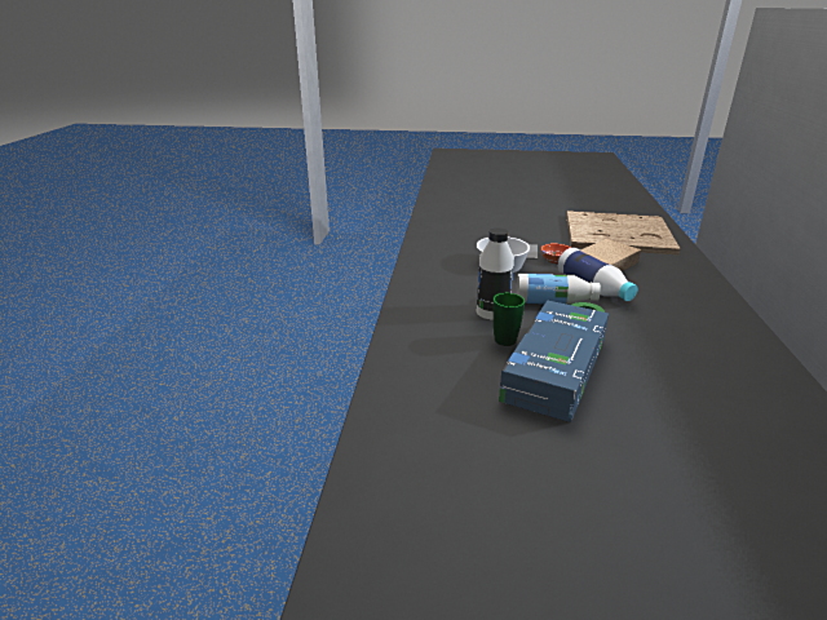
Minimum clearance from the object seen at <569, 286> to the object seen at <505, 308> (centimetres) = 9.0
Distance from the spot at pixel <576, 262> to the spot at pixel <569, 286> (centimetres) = 10.1
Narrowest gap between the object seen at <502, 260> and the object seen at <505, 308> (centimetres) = 4.2
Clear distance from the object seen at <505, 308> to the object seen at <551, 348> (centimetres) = 1.9
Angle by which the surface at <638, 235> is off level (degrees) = 3
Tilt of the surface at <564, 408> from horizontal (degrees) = 90
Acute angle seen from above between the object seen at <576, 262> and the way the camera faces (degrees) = 29
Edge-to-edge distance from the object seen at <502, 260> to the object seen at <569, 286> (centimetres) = 1.9
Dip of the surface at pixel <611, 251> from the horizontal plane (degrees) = 0
